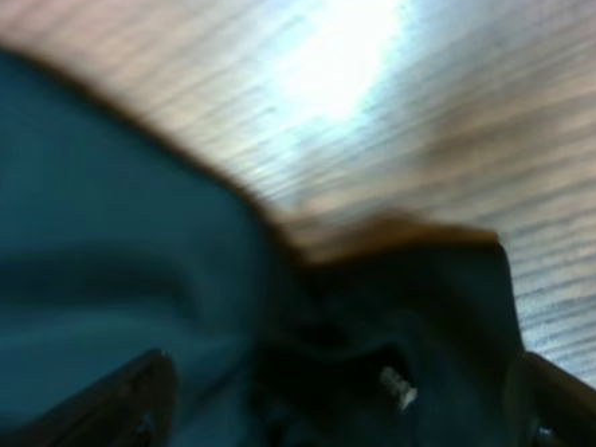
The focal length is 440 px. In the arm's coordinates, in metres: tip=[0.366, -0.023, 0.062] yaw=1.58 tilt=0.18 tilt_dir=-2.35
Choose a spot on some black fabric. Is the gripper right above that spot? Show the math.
Black fabric: at (97, 257)
Spot straight below the gripper: (364, 256)
Gap right in the picture ≈ -0.107 m
Gap up in the picture ≈ -0.007 m
Picture right, in the arm's axes = (cos(yaw), sin(yaw)) = (cos(1.58), sin(1.58)) = (-0.009, 1.000)
Picture up, in the arm's axes = (-sin(yaw), cos(yaw)) = (-1.000, -0.009)
Move = gap right × picture right + gap up × picture up = -0.107 × (-0.009, 1.000) + (-0.007) × (-1.000, -0.009) = (0.008, -0.107) m
Target = tip + move = (0.366, -0.023) + (0.008, -0.107) = (0.374, -0.130) m
Distance to move = √(0.008² + (-0.107)²) = 0.107 m
Lined up (within 0.02 m)? 0.107 ≥ 0.02, so no
